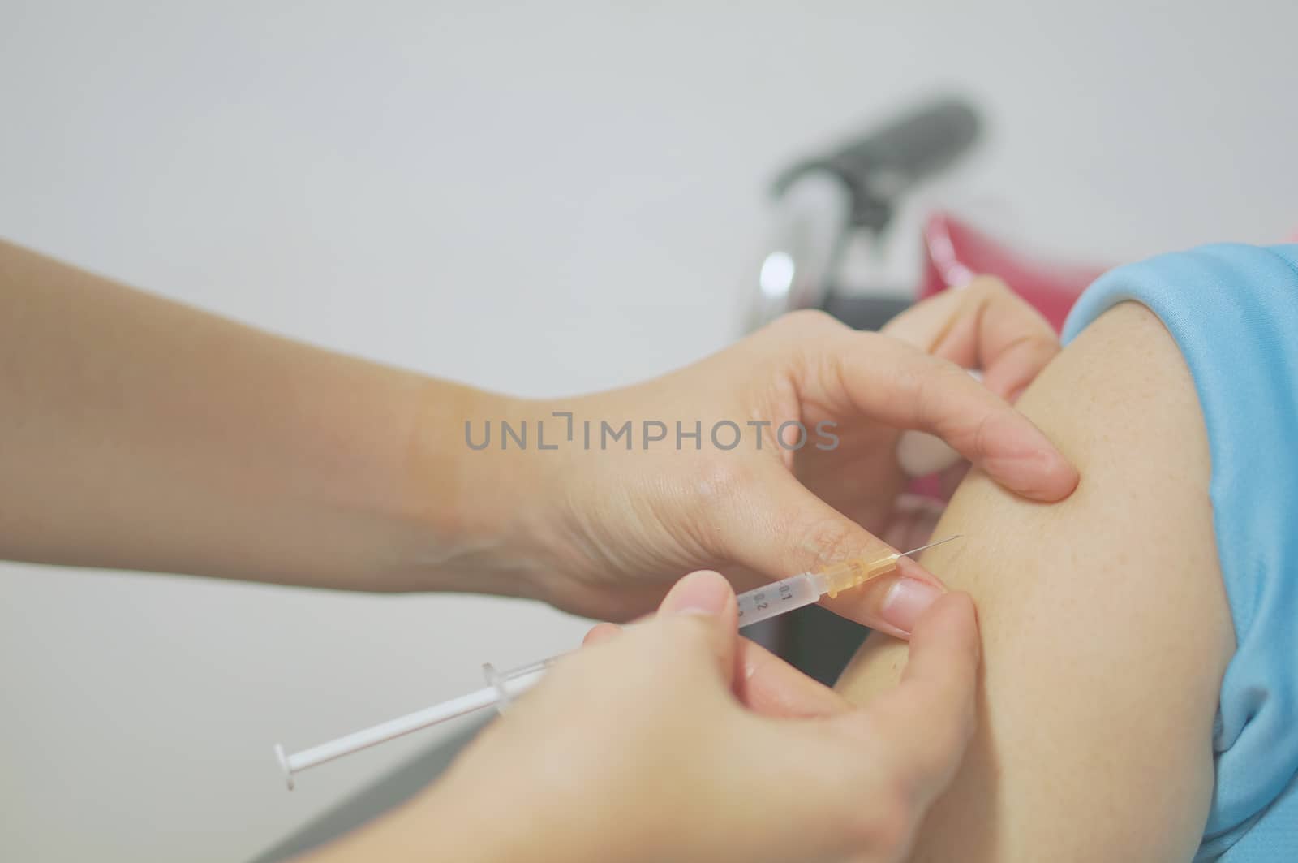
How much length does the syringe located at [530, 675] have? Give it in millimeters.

160

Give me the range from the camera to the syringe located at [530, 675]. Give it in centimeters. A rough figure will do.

22

